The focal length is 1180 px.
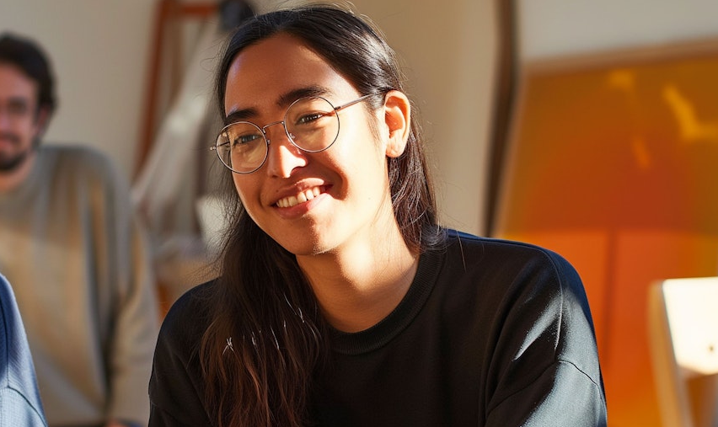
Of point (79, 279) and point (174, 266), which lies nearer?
point (79, 279)

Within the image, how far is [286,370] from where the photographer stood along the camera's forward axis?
1.58m

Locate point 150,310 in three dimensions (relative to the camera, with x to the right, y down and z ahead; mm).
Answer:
(-588, 274, 3294)

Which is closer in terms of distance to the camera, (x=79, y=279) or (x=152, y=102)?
(x=79, y=279)

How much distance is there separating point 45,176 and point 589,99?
1806 millimetres

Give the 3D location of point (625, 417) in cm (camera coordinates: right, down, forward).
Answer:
(82, 63, 372)

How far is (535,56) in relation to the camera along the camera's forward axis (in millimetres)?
4267

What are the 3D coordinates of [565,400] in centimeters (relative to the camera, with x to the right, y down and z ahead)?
(25, 22, 144)

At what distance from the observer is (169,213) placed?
17.2 ft

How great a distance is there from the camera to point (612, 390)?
379 cm

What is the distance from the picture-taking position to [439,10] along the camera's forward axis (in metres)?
4.55

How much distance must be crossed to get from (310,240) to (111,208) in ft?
6.16

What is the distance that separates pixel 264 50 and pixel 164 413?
0.52m

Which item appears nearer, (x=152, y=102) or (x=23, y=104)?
(x=23, y=104)

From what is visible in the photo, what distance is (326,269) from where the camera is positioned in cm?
160

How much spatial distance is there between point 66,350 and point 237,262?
1674 millimetres

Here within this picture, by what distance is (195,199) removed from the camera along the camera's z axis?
5328 millimetres

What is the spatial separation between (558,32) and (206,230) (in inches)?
64.9

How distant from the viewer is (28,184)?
3287 mm

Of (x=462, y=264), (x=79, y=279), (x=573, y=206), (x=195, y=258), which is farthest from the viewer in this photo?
(x=195, y=258)

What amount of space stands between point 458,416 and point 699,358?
109 centimetres

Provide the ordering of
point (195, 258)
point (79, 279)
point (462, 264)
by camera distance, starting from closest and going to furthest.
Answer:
point (462, 264), point (79, 279), point (195, 258)

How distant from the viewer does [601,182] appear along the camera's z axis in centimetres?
388
